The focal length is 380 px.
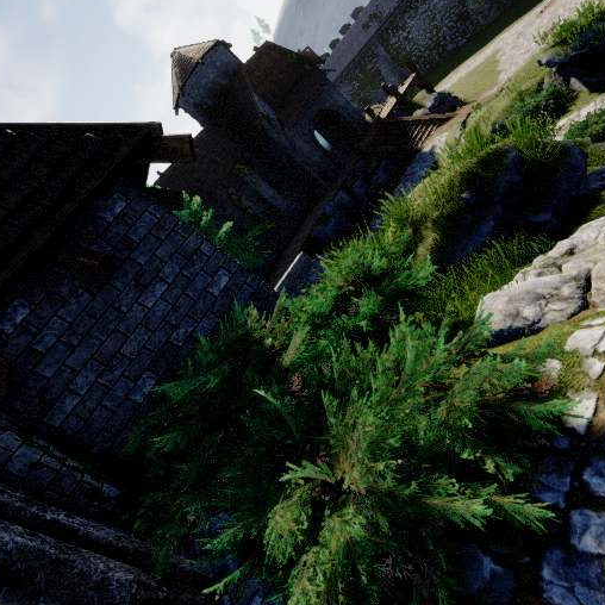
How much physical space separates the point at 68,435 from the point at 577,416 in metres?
4.78

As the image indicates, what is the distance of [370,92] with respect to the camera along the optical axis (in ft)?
176

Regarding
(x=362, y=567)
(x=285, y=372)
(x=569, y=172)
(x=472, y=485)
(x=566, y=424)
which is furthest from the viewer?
(x=569, y=172)

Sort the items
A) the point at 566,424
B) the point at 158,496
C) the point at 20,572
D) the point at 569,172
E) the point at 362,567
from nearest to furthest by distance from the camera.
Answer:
the point at 362,567 → the point at 566,424 → the point at 20,572 → the point at 158,496 → the point at 569,172

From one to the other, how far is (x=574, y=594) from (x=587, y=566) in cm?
13

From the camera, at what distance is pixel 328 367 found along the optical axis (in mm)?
4015

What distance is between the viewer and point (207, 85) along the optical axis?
1111 inches

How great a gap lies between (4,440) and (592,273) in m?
4.80

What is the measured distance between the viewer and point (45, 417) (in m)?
4.30

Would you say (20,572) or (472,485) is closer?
(472,485)

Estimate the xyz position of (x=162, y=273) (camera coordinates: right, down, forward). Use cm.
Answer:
(-173, -36, 493)

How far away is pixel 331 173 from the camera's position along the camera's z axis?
27444 millimetres

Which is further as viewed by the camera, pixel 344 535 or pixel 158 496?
pixel 158 496

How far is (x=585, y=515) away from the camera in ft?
5.27

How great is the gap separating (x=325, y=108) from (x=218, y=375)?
28.2 m

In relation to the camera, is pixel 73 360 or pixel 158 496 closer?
pixel 158 496

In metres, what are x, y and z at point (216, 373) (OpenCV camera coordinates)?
(-0.73, 0.61, 3.34)

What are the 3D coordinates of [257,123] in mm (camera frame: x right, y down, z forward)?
(-2905, -12015, 26209)

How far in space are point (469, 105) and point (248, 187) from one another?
620 inches

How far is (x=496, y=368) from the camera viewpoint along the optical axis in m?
2.05

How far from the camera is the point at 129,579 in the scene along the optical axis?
2465 millimetres

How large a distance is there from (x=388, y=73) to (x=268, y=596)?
187 feet

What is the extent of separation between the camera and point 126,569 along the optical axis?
255 centimetres
